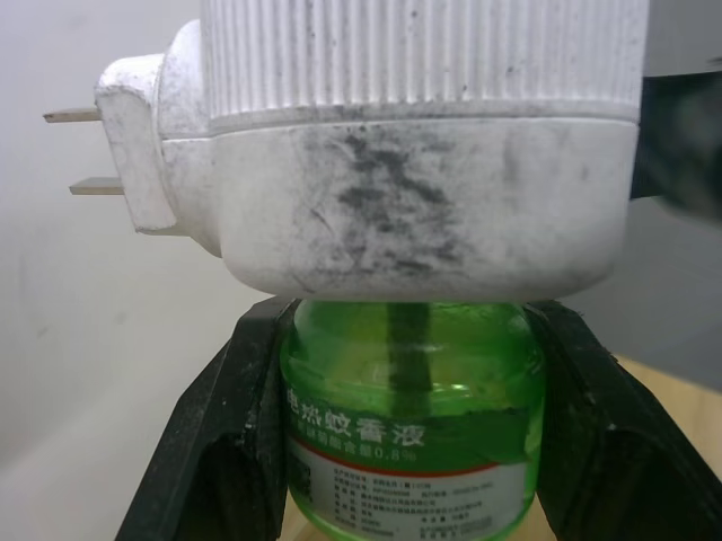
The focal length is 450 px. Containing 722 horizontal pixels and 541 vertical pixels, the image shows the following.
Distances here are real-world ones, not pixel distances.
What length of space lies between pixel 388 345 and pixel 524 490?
0.03m

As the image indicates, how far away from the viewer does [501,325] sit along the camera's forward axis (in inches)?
2.61

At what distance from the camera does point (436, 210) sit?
4.9 cm

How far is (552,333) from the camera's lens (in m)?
0.07

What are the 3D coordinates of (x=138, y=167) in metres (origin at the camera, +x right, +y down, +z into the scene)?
(-0.032, -0.015, 0.065)

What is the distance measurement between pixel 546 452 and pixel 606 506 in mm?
12

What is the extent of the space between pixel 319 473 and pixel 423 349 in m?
0.02

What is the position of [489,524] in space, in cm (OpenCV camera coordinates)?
(1.9, 3.7, 6.3)

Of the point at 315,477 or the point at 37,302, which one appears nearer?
the point at 315,477

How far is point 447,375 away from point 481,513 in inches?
0.82

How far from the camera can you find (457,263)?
50 millimetres

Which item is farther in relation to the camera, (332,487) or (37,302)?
(37,302)

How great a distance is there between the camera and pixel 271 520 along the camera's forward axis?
0.07 metres

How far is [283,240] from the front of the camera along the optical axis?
0.171 ft

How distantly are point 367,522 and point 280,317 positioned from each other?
1.36 inches

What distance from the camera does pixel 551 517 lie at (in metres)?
0.07

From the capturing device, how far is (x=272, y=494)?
6.4 centimetres

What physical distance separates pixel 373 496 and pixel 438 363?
21 millimetres

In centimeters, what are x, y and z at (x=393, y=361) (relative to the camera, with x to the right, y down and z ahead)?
(0.5, 1.3, 6.1)

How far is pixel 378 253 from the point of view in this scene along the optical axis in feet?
0.16
